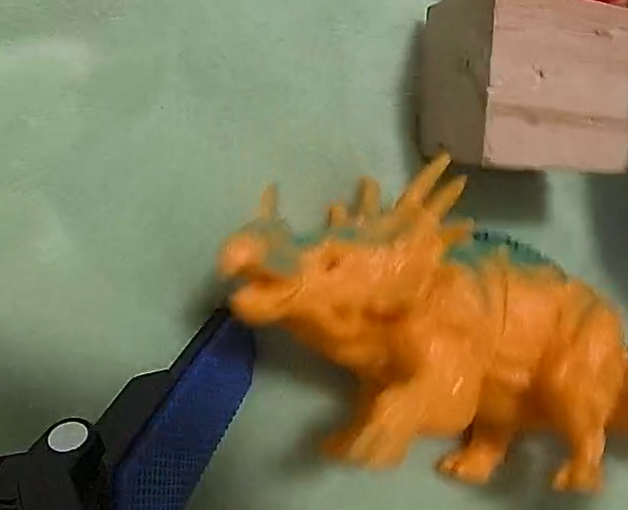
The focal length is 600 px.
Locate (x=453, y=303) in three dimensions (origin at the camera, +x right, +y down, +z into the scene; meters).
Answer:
(0.022, 0.008, 0.096)

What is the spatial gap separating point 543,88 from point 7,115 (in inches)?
4.24

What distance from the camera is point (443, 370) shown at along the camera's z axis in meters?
0.092

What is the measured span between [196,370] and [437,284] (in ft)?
0.139

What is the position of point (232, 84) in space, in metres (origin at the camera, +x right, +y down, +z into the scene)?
(-0.018, -0.034, 0.120)

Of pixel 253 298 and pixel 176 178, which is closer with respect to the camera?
pixel 253 298

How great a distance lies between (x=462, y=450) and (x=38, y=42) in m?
0.122

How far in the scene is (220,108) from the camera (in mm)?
119

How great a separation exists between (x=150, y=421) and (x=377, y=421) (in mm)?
35

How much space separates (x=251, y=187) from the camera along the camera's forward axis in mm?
118

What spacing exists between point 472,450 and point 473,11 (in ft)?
0.295

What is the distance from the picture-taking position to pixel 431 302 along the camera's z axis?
95mm

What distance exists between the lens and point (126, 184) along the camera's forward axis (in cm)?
11.3

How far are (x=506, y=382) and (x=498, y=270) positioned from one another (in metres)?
0.020

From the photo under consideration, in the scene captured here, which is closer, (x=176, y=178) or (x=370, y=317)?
(x=370, y=317)

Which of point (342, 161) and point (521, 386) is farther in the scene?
point (342, 161)

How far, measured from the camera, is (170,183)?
4.52 inches

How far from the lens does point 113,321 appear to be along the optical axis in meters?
0.110

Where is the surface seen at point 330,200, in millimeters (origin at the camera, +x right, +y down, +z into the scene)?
(3, -11, 121)

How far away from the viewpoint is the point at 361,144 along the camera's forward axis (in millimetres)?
125

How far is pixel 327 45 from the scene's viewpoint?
126 mm
